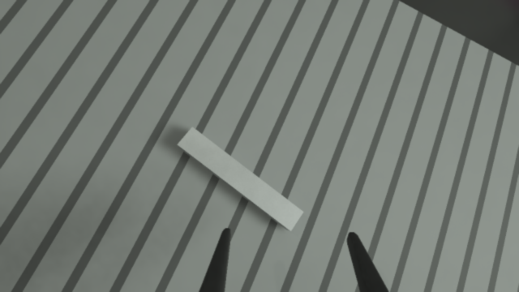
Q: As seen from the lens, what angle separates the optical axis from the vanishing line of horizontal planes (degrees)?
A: 75 degrees.
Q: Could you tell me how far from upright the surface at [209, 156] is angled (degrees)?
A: 90 degrees.
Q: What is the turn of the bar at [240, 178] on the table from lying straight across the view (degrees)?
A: 36 degrees.
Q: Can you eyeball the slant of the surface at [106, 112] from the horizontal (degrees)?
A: 0 degrees.
